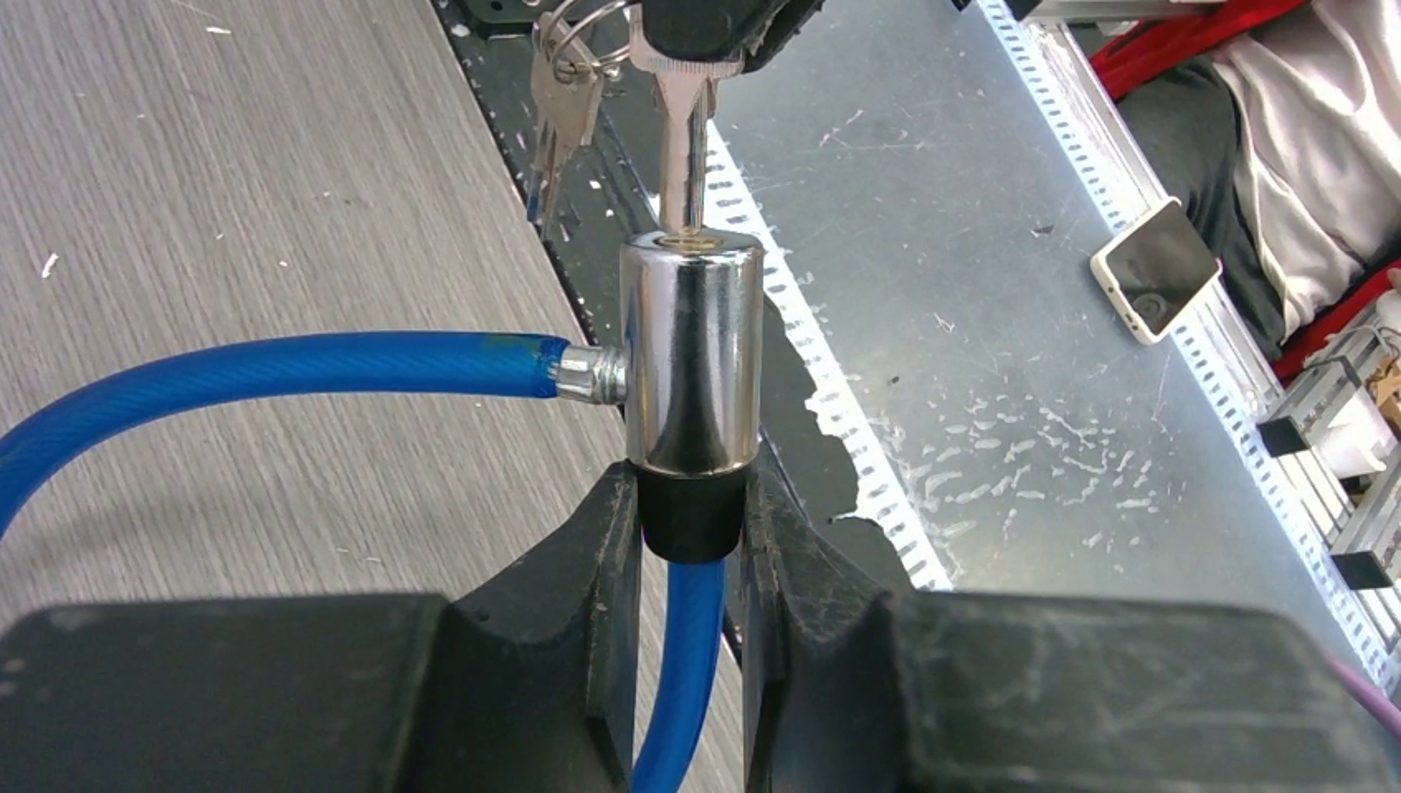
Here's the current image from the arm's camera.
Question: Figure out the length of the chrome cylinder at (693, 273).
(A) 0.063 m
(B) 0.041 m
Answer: B

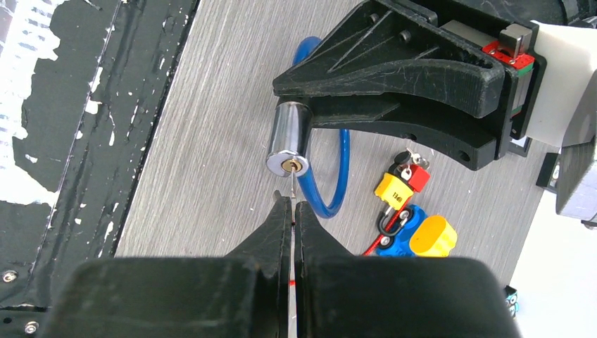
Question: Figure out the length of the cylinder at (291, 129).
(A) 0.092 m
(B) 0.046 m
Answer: B

